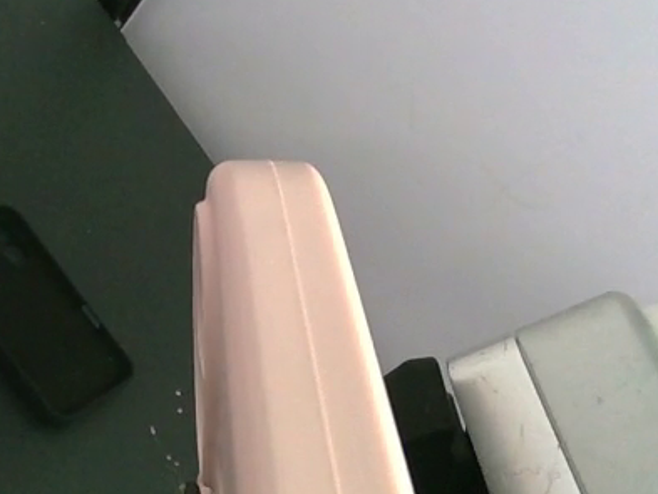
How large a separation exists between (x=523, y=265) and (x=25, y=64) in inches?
18.73

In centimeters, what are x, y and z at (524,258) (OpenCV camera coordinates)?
(17.9, 1.2, 62.6)

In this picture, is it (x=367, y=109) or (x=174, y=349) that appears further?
(x=367, y=109)

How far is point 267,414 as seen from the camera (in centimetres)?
6.8

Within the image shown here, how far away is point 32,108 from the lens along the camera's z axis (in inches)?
20.66

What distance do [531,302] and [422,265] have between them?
0.354ft

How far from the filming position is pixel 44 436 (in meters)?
0.36

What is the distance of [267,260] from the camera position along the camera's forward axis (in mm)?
86

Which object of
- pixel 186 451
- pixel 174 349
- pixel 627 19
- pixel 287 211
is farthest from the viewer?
pixel 627 19

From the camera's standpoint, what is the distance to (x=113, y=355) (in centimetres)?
43.2

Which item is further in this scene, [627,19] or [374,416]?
[627,19]

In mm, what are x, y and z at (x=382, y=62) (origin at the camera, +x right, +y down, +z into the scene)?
(49, -173, 648)

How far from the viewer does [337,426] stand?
0.07 m

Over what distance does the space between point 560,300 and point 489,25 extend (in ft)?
0.82

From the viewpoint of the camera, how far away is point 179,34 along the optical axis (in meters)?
0.74

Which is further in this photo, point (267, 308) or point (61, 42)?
point (61, 42)

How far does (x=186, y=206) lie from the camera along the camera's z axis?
599mm

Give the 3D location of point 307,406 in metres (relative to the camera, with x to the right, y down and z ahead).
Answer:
(-0.002, 0.017, 0.070)

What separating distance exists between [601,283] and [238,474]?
593mm

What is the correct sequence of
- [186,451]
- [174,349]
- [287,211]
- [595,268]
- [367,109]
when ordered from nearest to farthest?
1. [287,211]
2. [186,451]
3. [174,349]
4. [595,268]
5. [367,109]

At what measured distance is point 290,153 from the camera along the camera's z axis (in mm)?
707

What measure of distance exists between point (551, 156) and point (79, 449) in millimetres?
456

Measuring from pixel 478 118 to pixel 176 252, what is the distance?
29.7 centimetres
